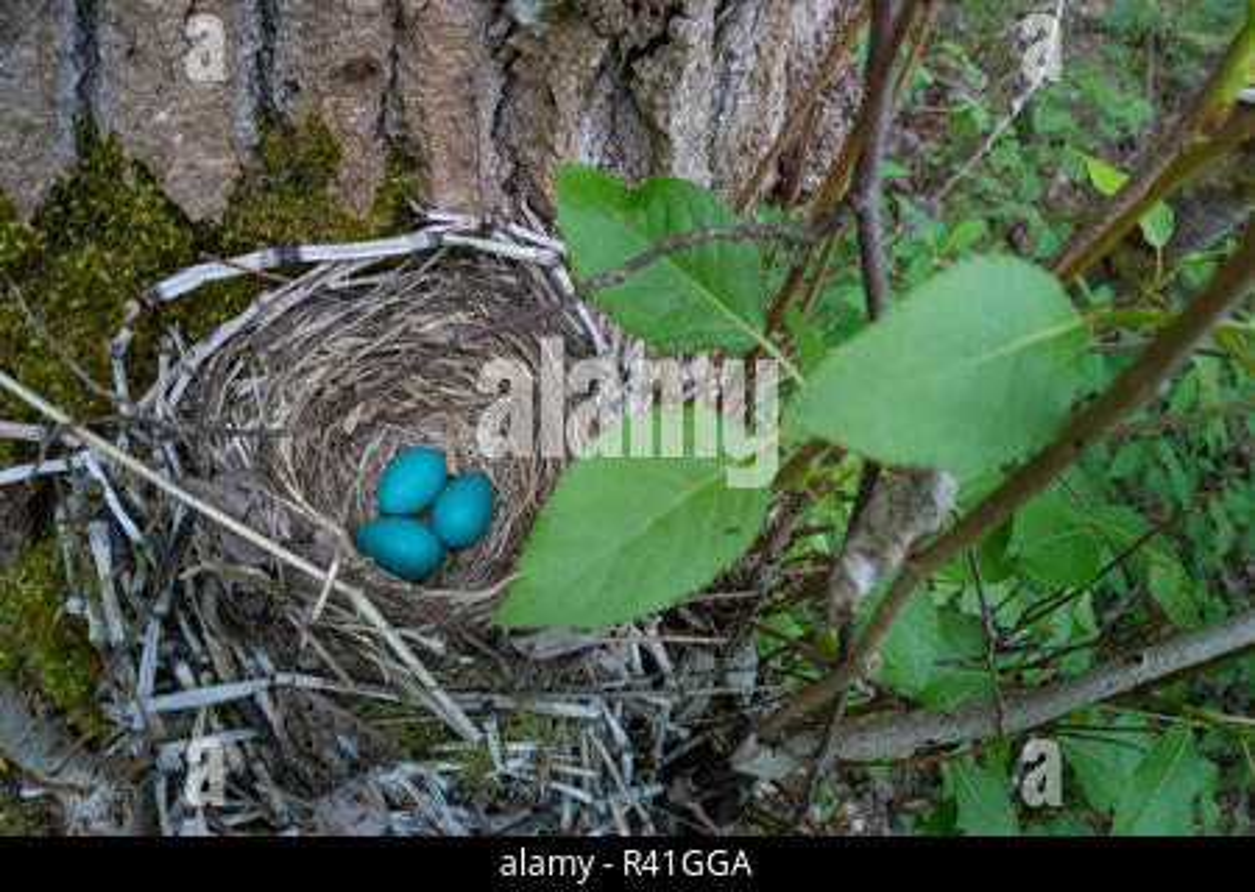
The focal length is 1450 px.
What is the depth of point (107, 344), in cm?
38.2
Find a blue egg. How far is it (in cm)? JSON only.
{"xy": [400, 547], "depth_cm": 45.9}
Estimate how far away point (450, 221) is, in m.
0.41
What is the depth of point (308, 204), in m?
0.40
